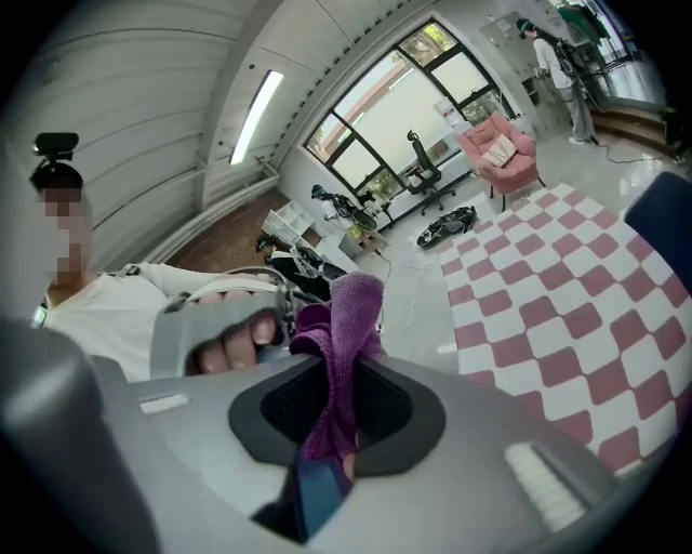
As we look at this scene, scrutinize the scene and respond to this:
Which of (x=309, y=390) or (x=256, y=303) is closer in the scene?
(x=309, y=390)

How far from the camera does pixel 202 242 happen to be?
2248 mm

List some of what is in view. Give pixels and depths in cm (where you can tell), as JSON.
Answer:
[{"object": "cloth", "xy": [345, 335], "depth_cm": 9.7}, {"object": "plate", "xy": [311, 492]}]

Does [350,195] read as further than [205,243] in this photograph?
Yes

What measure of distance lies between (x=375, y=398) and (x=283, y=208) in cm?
362.3

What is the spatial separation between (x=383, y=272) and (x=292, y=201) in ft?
8.560

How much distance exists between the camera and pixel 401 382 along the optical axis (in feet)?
0.212

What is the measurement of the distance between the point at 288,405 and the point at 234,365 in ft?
0.138

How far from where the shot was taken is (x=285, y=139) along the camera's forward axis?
107.64 inches

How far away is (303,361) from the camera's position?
3.31 inches

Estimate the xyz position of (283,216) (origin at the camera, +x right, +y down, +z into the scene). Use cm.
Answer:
(-117.1, -111.1, 310.7)

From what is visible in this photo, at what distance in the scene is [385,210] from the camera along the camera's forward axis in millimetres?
3081

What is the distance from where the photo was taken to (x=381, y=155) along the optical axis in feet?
8.746

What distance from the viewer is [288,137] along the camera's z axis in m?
2.709

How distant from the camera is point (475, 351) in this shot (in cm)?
30.7

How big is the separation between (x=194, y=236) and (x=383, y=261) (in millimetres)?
3037

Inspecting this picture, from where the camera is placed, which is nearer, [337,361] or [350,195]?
[337,361]

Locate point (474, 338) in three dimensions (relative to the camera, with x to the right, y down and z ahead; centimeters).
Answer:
(33.2, 16.6, 33.0)
